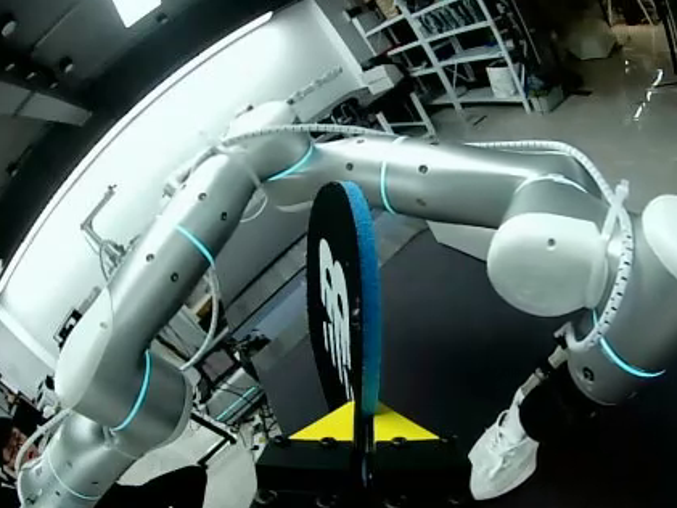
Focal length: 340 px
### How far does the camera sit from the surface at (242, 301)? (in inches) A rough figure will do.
Approximately 58 in

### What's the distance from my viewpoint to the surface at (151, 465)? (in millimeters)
Approximately 2246 mm

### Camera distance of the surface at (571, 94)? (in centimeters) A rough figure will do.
Approximately 275 cm

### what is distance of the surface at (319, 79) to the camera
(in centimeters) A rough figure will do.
Approximately 383 cm

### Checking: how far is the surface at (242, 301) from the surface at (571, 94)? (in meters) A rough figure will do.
Approximately 3.79 m

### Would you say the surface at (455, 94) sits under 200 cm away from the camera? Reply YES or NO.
NO

